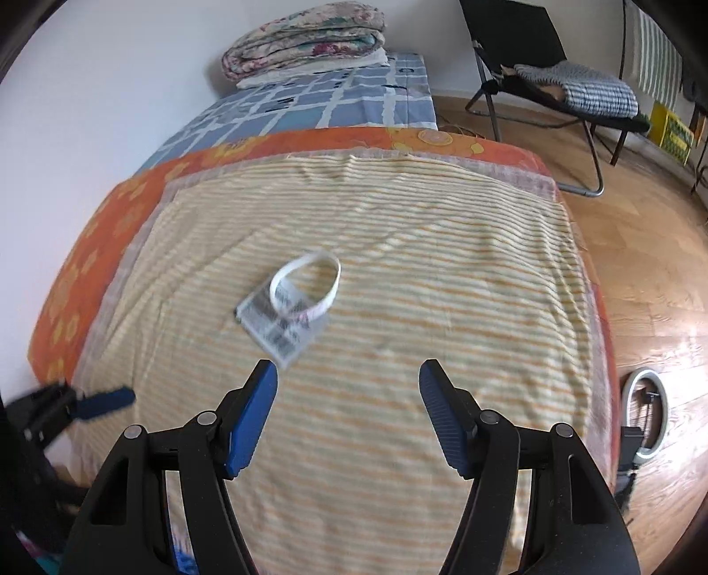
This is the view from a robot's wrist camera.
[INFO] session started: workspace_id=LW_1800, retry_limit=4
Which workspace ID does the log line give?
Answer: The workspace ID in the log line is LW_1800.
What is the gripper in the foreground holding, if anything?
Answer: Nothing, its fingers are open
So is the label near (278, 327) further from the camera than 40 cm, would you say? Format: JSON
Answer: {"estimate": false}
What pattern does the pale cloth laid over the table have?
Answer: The pale cloth has thin stripes running across it.
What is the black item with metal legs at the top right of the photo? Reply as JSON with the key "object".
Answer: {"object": "folding chair"}
